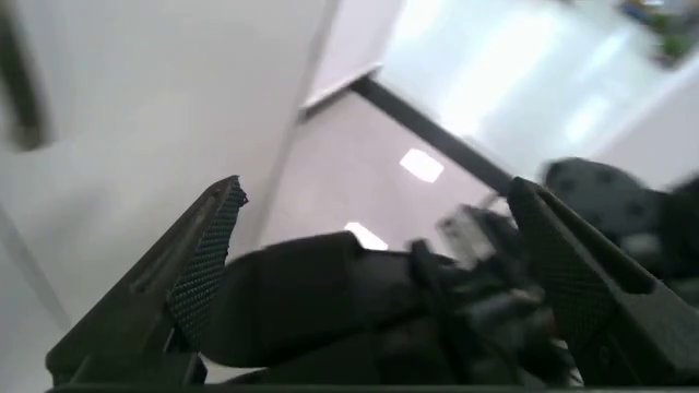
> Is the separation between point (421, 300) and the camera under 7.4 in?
No.
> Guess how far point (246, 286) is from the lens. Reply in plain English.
Point (246, 286) sits 30.1 cm from the camera.
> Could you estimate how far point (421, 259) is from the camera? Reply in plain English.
The distance between the lens and point (421, 259) is 29.2 cm.
